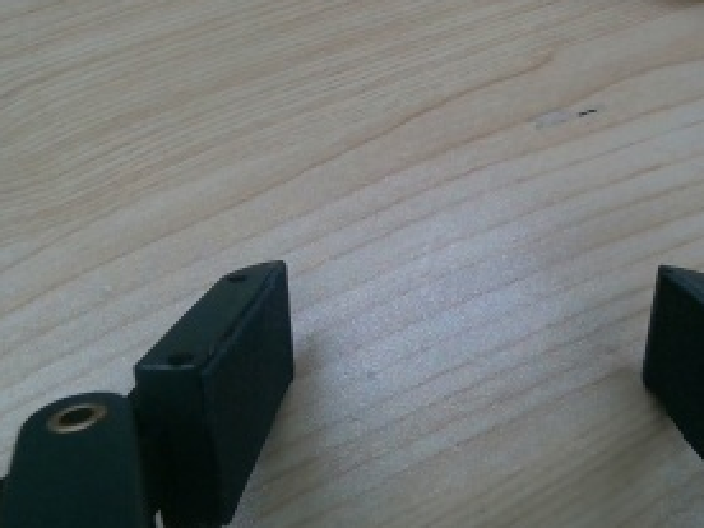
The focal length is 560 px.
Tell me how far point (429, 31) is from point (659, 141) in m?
0.068

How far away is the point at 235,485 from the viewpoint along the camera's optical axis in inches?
2.82

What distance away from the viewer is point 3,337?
0.118 meters

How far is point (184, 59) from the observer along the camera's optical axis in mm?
155

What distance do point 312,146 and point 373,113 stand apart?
0.018 meters

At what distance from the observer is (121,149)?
141mm

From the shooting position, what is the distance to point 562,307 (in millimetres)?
109

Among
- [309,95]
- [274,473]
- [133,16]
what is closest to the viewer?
[274,473]

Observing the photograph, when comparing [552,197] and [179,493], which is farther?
[552,197]

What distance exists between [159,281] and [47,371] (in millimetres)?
26

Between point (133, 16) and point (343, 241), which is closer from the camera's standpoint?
point (343, 241)

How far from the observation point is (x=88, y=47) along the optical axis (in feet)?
0.527

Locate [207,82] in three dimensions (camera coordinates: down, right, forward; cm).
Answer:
(-4.7, -3.7, 15.0)

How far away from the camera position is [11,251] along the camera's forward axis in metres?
0.129

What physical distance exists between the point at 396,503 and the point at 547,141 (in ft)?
0.292

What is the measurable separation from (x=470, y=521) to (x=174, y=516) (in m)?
0.049

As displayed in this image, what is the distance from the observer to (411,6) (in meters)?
0.159

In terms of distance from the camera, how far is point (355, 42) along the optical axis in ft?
0.504

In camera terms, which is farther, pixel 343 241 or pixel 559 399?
pixel 343 241

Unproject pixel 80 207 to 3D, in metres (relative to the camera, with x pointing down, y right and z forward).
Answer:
(-0.013, -0.061, 0.133)

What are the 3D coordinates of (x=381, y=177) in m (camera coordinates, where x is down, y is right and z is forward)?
(-0.020, 0.007, 0.130)

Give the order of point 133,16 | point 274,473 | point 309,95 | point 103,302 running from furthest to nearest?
point 133,16 > point 309,95 > point 103,302 > point 274,473

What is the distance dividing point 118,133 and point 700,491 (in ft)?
0.485
